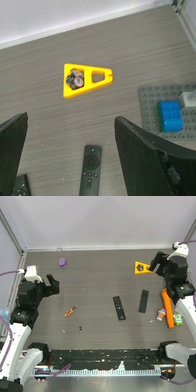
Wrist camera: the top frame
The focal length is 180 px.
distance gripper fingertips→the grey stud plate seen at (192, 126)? 0.333 m.
